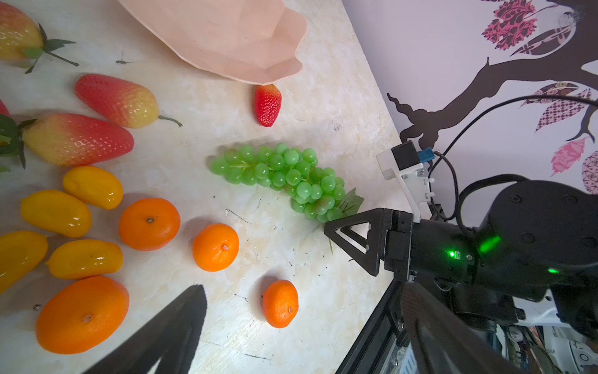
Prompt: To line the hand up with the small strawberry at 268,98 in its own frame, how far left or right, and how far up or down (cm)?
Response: Shift 4.4 centimeters to the left and 5.2 centimeters up.

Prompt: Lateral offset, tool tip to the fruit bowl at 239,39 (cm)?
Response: Estimate: 9.3 centimeters to the left.

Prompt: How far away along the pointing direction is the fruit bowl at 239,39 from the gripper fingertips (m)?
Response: Around 0.314 meters forward.

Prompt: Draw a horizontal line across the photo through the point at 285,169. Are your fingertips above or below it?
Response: In the photo, the fingertips are below the point at 285,169.

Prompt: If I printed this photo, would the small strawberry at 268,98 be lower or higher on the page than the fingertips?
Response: In the photo, the small strawberry at 268,98 appears higher than the fingertips.

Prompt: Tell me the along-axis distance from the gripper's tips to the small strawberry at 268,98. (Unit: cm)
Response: 24.1 centimeters along the approach axis.

